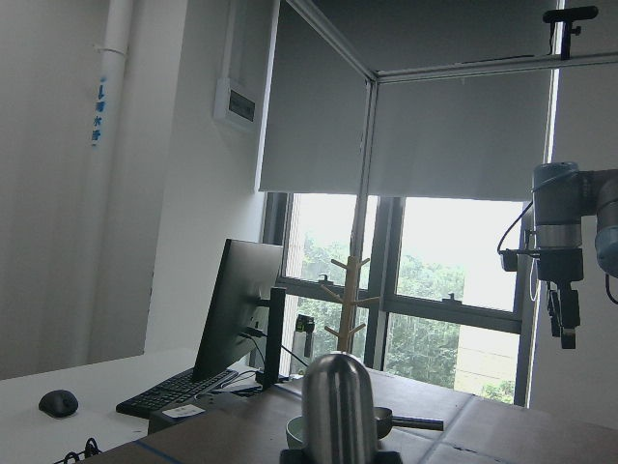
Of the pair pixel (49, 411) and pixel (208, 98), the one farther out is pixel (208, 98).
